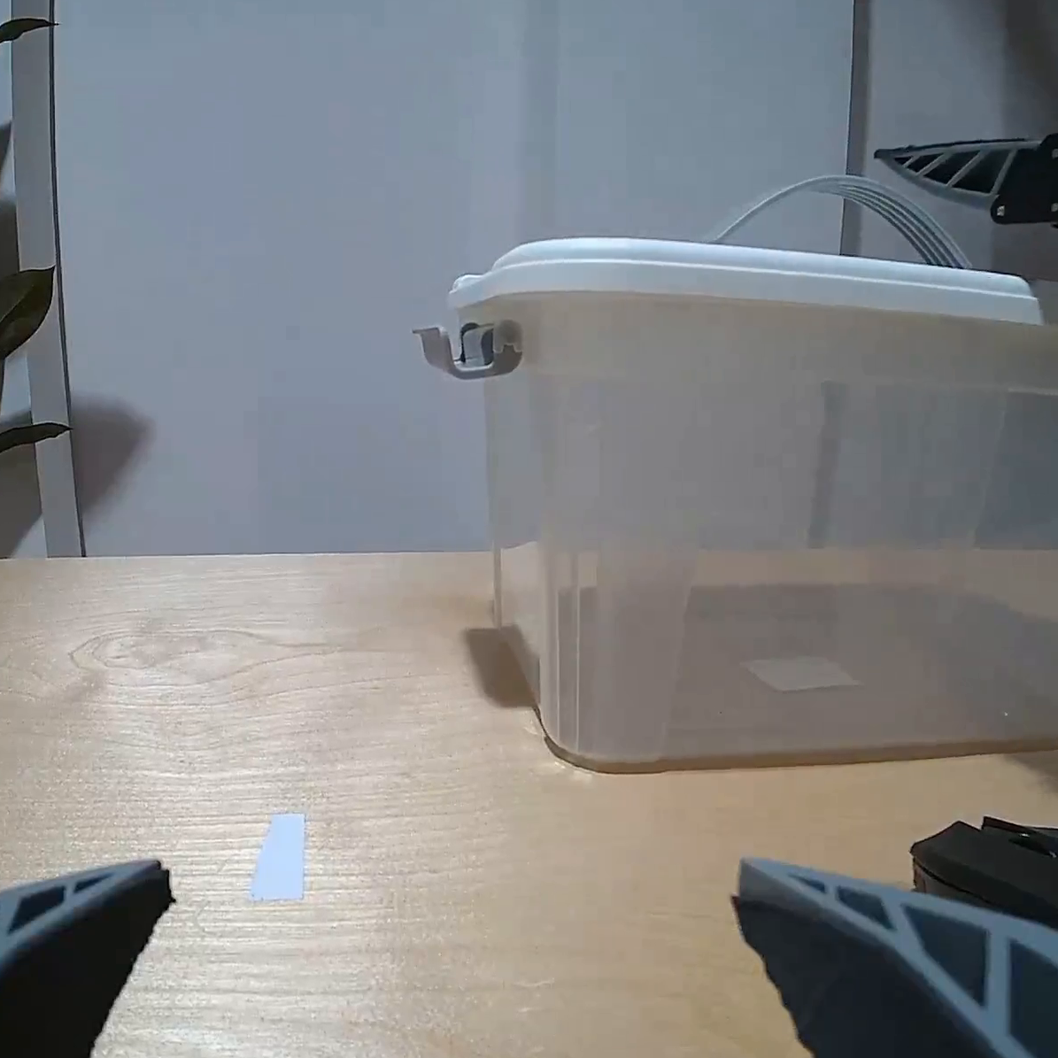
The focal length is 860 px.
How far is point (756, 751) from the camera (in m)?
0.310
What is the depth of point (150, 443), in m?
1.498
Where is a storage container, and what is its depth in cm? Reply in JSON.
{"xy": [818, 505], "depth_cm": 27.1}
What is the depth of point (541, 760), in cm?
30.6
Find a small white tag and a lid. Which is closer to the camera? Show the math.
Small white tag: pixel (779, 670), depth ≈ 29.6 cm
Lid: pixel (543, 268), depth ≈ 23.8 cm
Comparison: 23.8 < 29.6
Closer: lid
